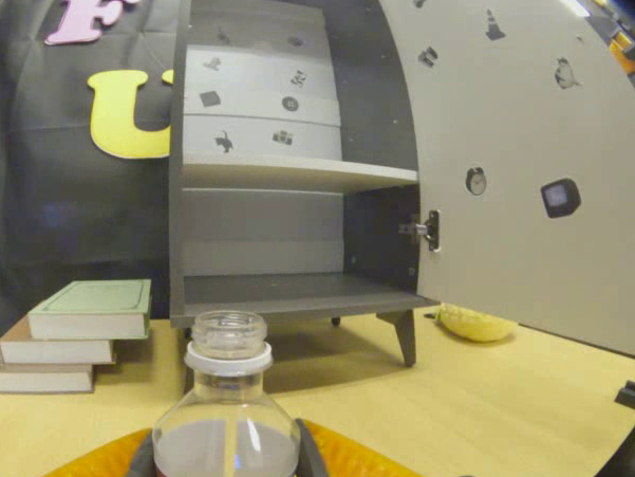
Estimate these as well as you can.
Q: Is it the point at column 134, row 216 or the point at column 475, row 113 that's farther from the camera?
A: point at column 134, row 216
Q: Can you tell how far the point at column 312, row 44 is from the camera? Answer in inches. No need to be exact.
A: 30
Q: What depth would a depth sensor at the camera report for the point at column 328, row 323? Answer in inches. No need to be exact.
A: 31
Q: Next: the point at column 366, row 184 or the point at column 443, row 98, which is closer to the camera?
A: point at column 443, row 98
Q: Report the depth value at the point at column 118, row 230. Answer in inches. No need to be exact.
A: 28
